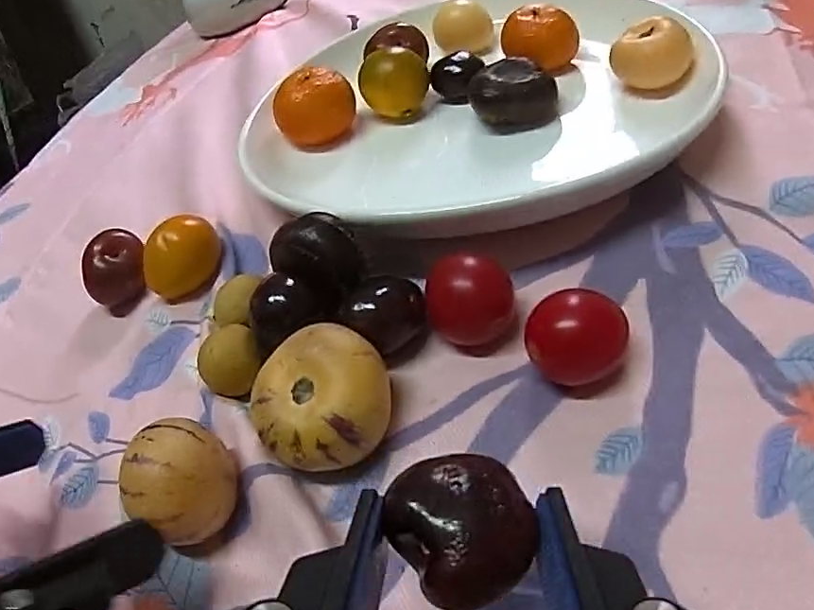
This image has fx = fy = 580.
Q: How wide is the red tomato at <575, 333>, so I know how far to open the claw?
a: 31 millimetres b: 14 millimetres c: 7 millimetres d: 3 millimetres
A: a
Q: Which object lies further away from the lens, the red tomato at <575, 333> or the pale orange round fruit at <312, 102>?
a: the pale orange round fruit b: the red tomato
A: a
